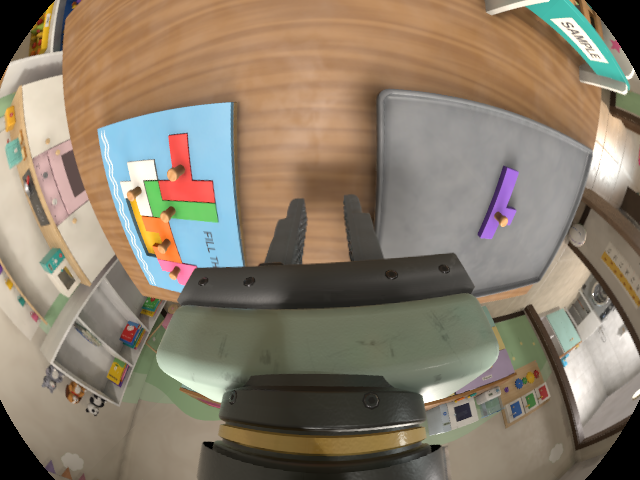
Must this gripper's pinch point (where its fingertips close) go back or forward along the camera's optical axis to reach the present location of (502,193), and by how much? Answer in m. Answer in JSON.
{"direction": "forward", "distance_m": 0.049}

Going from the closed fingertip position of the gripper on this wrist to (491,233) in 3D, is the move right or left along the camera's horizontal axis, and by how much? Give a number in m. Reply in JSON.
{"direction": "right", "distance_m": 0.251}

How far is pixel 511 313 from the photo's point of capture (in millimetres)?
1845

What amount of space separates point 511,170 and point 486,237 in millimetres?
107

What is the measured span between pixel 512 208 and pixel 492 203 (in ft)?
0.151

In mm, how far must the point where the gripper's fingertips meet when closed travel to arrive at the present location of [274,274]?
95

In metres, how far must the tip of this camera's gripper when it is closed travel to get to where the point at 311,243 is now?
0.130

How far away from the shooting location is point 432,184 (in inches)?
8.85

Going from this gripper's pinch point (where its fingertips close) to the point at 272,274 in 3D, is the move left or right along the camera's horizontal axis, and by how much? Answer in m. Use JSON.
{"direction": "left", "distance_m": 0.021}

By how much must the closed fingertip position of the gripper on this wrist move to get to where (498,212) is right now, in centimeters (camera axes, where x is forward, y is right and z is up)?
(6.3, 24.4, 1.4)

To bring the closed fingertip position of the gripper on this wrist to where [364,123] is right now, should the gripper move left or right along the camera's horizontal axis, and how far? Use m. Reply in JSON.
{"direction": "right", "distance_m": 0.042}

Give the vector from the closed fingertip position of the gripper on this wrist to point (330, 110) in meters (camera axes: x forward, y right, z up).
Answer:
(0.026, 0.007, 0.105)

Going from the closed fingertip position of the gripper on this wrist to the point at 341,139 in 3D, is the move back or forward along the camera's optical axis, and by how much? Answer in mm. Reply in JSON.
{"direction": "forward", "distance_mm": 44}

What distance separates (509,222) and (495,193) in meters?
0.063

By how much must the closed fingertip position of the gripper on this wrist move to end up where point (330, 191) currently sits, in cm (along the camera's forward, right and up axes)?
(8.1, 0.8, 3.1)

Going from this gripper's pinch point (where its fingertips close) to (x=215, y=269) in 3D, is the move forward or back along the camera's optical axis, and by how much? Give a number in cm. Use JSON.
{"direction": "back", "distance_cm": 8.1}

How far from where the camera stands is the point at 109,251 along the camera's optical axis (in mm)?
930

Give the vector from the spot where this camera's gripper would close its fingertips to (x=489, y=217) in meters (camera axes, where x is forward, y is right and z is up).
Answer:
(0.072, 0.232, 0.007)

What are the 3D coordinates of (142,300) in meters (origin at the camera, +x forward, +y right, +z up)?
(1.536, -1.723, -0.587)

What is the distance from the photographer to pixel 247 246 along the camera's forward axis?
0.294 m
